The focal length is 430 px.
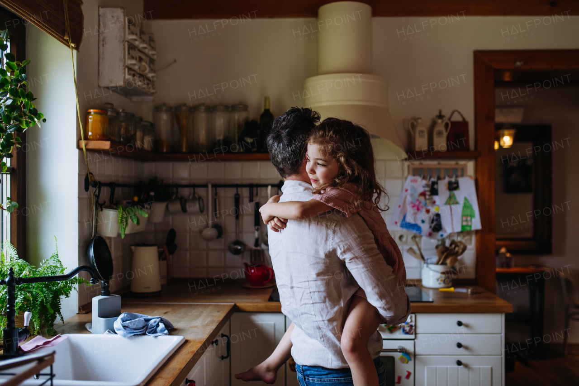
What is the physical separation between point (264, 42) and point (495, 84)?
211cm

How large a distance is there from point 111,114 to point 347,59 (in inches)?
51.3

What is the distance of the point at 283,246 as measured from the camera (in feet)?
3.80

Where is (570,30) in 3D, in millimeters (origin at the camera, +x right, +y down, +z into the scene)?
(1731, -1003, 2656)

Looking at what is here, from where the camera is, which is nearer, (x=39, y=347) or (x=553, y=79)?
(x=39, y=347)

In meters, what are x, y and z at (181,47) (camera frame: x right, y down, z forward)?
(-0.69, -0.93, 2.75)

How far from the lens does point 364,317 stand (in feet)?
3.62

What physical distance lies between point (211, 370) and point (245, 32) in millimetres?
1997

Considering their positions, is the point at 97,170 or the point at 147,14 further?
the point at 147,14

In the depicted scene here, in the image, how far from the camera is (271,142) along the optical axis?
4.11 feet

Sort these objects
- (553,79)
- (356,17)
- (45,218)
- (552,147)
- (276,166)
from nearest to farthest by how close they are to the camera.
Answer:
(276,166) < (45,218) < (356,17) < (553,79) < (552,147)

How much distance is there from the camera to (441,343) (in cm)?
215

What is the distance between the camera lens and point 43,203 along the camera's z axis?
192cm

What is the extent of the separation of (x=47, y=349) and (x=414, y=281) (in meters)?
1.97

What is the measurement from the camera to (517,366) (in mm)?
3527

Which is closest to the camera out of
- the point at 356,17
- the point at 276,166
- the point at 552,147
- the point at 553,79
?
the point at 276,166

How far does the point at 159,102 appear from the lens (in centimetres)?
274

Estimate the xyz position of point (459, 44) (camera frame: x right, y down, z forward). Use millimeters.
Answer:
(1062, -928, 2689)

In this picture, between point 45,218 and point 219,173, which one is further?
point 219,173

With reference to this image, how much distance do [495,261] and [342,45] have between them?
5.20 ft

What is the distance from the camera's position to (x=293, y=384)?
2.17m

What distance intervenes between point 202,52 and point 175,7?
1.07 ft

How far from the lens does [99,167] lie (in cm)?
210
